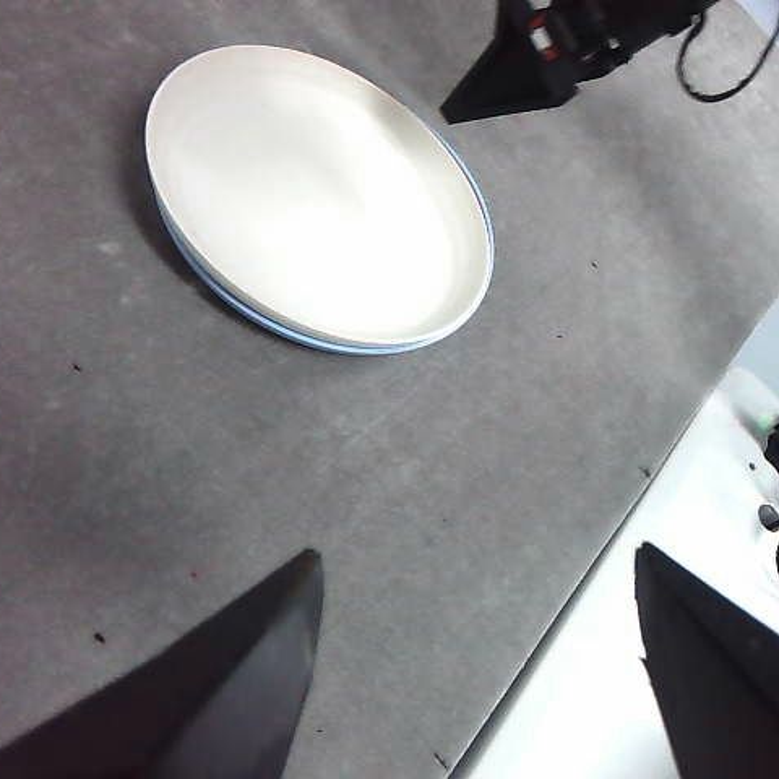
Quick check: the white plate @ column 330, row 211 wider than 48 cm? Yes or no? no
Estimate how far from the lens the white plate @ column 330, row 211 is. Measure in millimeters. 446 mm
